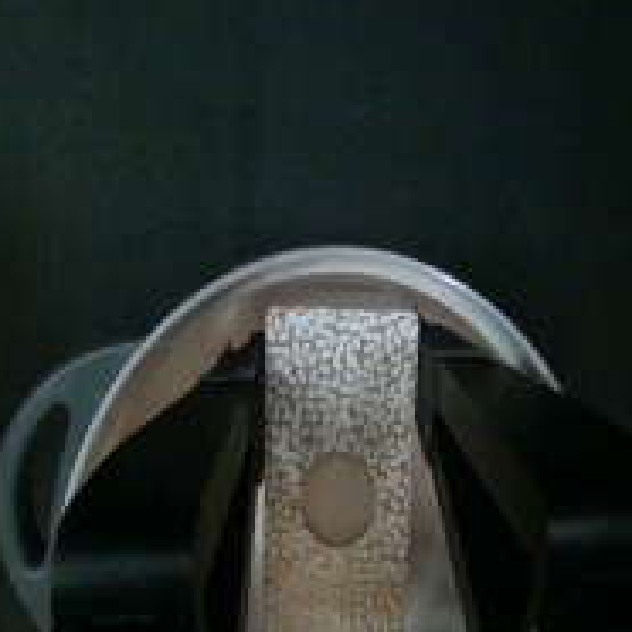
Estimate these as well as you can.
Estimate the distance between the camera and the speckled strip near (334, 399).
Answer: Around 126 mm
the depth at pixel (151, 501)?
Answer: Around 76 mm
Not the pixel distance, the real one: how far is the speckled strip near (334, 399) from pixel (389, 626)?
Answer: Around 45 mm
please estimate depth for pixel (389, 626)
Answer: Around 132 mm
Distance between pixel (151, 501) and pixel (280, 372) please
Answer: Around 52 mm
